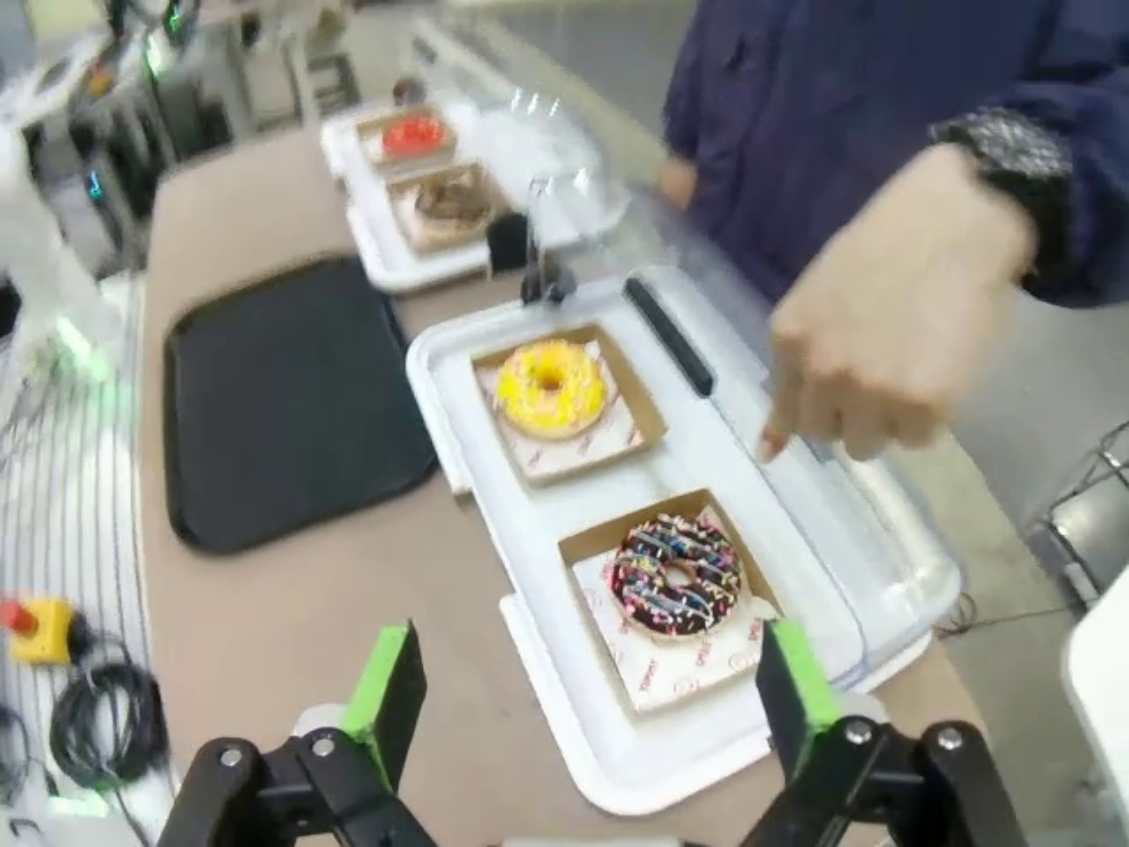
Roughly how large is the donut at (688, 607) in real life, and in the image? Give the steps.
Physical span: about 9.3 cm
Opposite edges: (615, 555), (738, 597)
Span in the image = sqrt((738 - 615)^2 + (597 - 555)^2) = 130 px
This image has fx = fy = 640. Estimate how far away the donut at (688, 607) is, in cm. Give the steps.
Distance from the camera = focal length * physical span / span in the image = 640 * 9.3 / 130 = 45.8 cm
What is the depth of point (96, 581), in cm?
60.0
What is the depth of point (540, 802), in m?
0.380
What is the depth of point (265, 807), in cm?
8.1
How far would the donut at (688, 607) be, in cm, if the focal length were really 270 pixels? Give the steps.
Distance from the camera = focal length * physical span / span in the image = 270 * 9.3 / 130 = 19.3 cm
